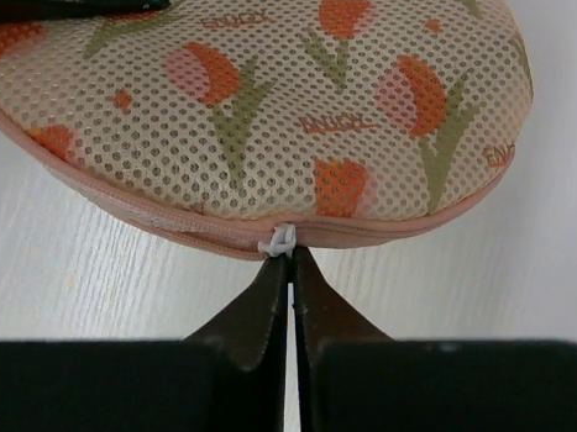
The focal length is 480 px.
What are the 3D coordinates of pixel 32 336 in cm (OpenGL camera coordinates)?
(-12.6, -5.9, -24.2)

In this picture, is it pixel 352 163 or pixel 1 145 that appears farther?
pixel 1 145

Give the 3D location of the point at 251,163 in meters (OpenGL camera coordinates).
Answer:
(-0.010, 0.014, -0.132)

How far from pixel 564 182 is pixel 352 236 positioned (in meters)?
0.164

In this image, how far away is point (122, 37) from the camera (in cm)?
14.5

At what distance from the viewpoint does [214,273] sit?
0.794 feet

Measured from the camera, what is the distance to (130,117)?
0.131m

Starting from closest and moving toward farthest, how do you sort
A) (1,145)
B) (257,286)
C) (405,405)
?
(405,405) → (257,286) → (1,145)

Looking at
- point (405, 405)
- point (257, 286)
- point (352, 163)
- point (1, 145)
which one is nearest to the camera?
point (405, 405)

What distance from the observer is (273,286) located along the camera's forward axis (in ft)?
0.360

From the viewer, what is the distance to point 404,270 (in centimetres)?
24.4

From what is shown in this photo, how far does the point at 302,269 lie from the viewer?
0.122 metres

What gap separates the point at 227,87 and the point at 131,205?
4.5 cm

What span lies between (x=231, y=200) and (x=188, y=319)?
0.132 metres

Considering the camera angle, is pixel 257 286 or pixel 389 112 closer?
pixel 257 286

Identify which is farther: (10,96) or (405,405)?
(10,96)

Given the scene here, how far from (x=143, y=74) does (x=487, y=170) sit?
106mm

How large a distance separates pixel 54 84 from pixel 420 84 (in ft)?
0.354

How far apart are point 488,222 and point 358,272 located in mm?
71

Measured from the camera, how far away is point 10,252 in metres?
0.239

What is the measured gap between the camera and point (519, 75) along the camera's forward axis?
15.3cm

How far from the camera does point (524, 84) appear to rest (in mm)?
153

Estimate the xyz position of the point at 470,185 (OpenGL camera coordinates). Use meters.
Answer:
(0.054, 0.009, -0.142)
